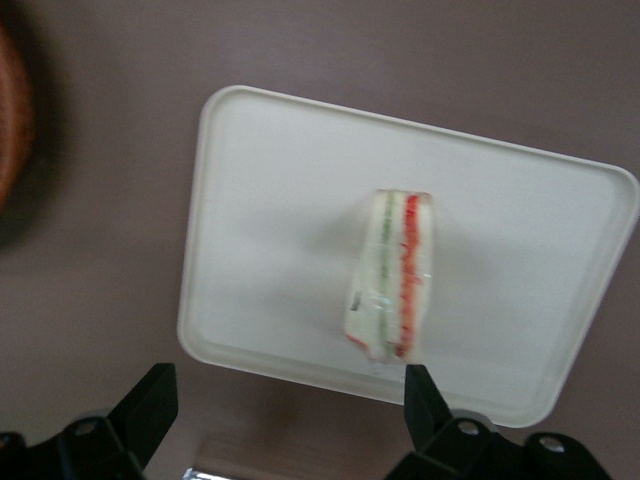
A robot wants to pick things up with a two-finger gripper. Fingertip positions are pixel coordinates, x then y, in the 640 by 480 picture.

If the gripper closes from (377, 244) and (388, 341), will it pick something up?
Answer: No

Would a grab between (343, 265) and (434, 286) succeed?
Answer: Yes

